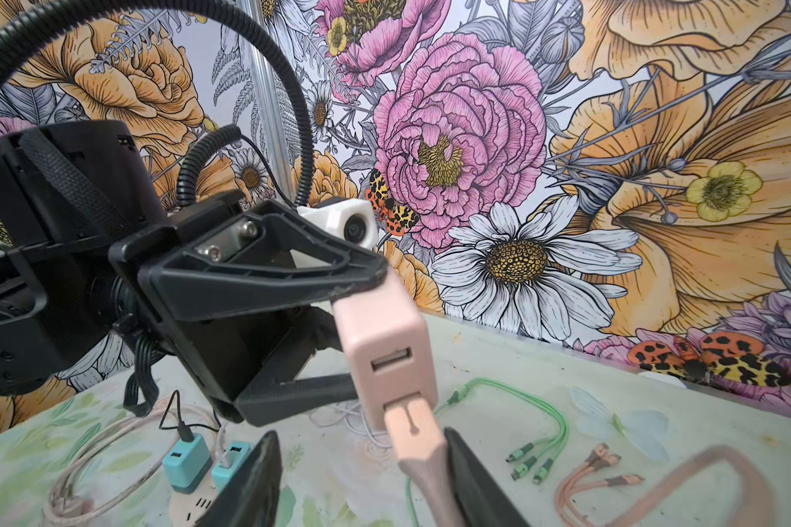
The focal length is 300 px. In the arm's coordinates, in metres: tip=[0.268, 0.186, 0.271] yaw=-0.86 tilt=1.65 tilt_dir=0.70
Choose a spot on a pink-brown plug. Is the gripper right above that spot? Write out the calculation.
Pink-brown plug: at (380, 344)
Going straight down, the gripper lands at: (362, 442)
Offset right in the picture ≈ 0.009 m
Offset up in the picture ≈ 0.004 m
Picture right, in the arm's axes = (cos(yaw), sin(yaw)) = (cos(-0.86), sin(-0.86)) = (0.652, -0.758)
Picture up, in the arm's axes = (-sin(yaw), cos(yaw)) = (0.758, 0.652)
Move = offset right · picture right + offset up · picture up = 0.009 · (0.652, -0.758) + 0.004 · (0.758, 0.652) = (0.009, -0.004) m
Goal = tip + move = (0.268, 0.186) + (0.009, -0.004) = (0.277, 0.182) m
Length of the move = √(0.009² + (-0.004)²) = 0.010 m
Lined up (within 0.02 m)? 0.010 < 0.02, so yes
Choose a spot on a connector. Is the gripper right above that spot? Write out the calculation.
Connector: at (413, 432)
Going straight down, the gripper lands at: (362, 442)
Offset right in the picture ≈ 0.016 m
Offset up in the picture ≈ -0.004 m
Picture right, in the arm's axes = (cos(yaw), sin(yaw)) = (cos(-0.86), sin(-0.86)) = (0.652, -0.758)
Picture up, in the arm's axes = (-sin(yaw), cos(yaw)) = (0.758, 0.652)
Move = offset right · picture right + offset up · picture up = 0.016 · (0.652, -0.758) + (-0.004) · (0.758, 0.652) = (0.007, -0.015) m
Goal = tip + move = (0.268, 0.186) + (0.007, -0.015) = (0.275, 0.171) m
Length of the move = √(0.007² + (-0.015)²) = 0.017 m
Lined up (within 0.02 m)? 0.017 < 0.02, so yes
